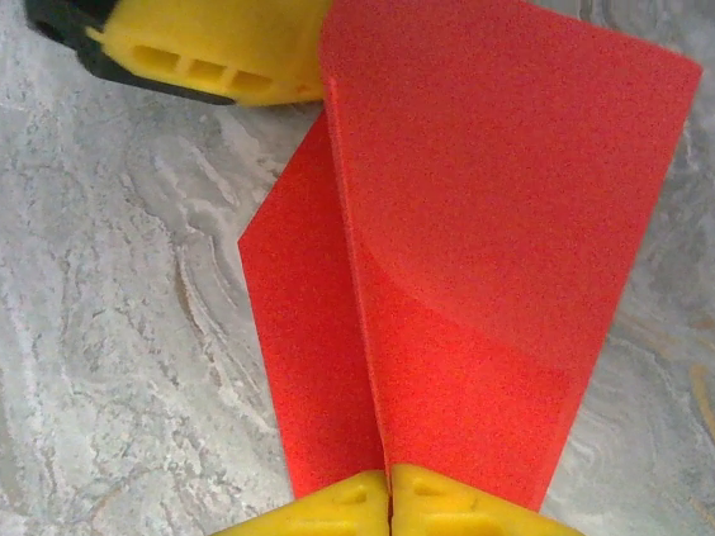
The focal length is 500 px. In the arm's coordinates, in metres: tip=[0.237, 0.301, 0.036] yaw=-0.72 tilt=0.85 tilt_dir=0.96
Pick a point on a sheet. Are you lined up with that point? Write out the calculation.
Sheet: at (486, 241)
Going straight down, the gripper lands at: (402, 495)
Offset right in the image ≈ 0.024 m
Offset up in the image ≈ 0.061 m
Image right, in the arm's axes = (cos(yaw), sin(yaw)) = (cos(-0.72), sin(-0.72)) = (0.752, -0.659)
Image up, in the arm's axes = (-sin(yaw), cos(yaw)) = (0.659, 0.752)
Move = offset right × image right + offset up × image up = 0.024 × (0.752, -0.659) + 0.061 × (0.659, 0.752) = (0.058, 0.030) m
Goal = tip + move = (0.237, 0.301) + (0.058, 0.030) = (0.295, 0.331) m
Length of the move = √(0.058² + 0.030²) = 0.065 m
Lined up (within 0.02 m)? 0.065 ≥ 0.02, so no
